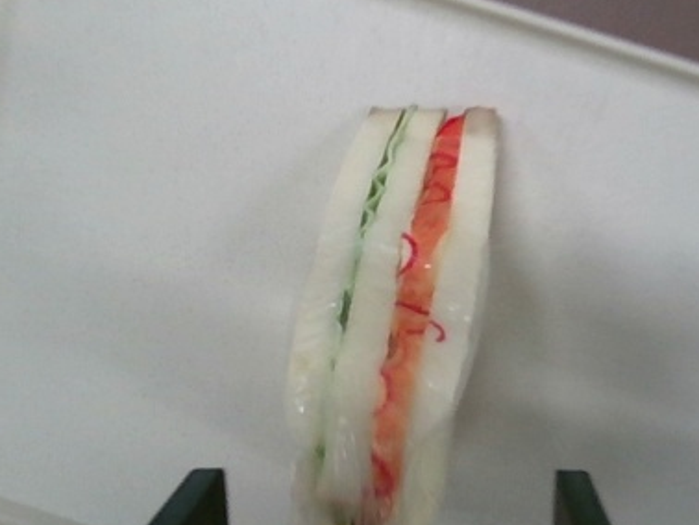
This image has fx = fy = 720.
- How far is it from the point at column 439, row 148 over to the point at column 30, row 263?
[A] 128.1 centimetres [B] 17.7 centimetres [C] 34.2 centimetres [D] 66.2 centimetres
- B
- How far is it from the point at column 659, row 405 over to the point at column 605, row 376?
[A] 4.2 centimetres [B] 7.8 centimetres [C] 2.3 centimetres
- C
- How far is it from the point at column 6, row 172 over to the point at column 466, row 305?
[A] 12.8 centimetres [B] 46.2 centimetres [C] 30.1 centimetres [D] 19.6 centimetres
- D
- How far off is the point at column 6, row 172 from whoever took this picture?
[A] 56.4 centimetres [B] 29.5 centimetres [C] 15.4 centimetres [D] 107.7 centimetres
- B
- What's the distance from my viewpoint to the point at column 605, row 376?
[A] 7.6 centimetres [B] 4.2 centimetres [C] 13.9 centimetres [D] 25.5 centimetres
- D
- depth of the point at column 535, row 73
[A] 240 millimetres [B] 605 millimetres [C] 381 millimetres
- A
